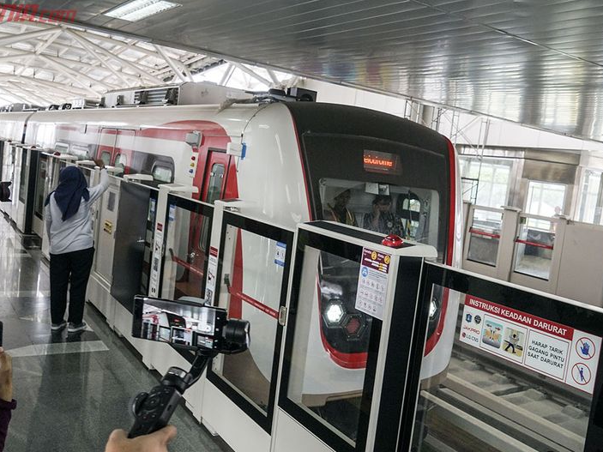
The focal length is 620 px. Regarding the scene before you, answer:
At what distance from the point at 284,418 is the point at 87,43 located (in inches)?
1131

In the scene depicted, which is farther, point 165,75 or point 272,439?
point 165,75

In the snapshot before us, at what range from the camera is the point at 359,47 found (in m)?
8.14

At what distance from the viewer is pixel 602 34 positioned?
5533 millimetres

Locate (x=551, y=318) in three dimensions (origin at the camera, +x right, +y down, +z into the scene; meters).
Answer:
(1.04, 0.39, 2.51)

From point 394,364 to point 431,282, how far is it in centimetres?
46

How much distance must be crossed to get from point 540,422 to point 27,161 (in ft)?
39.9

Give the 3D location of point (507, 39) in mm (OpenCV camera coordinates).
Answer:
(2131, -1938, 6289)

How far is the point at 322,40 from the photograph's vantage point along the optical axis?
8.06 meters

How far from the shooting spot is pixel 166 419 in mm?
1582

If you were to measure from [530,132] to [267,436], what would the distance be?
18097mm

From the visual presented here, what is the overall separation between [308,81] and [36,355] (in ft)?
78.4

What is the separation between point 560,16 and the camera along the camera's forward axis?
5.14 meters

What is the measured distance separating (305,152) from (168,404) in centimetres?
368

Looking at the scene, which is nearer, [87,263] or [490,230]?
[87,263]

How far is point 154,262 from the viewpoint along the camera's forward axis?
630 centimetres

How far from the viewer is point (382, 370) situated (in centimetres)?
314

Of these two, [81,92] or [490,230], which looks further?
[81,92]

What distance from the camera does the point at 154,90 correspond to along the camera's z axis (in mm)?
9074

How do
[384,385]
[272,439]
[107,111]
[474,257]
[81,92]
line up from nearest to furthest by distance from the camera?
[384,385] → [272,439] → [107,111] → [474,257] → [81,92]

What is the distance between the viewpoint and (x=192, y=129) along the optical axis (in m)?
6.91

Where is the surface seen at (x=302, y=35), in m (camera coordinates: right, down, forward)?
(0.02, -2.42, 7.93)

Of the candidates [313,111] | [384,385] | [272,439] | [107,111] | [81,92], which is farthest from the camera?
[81,92]
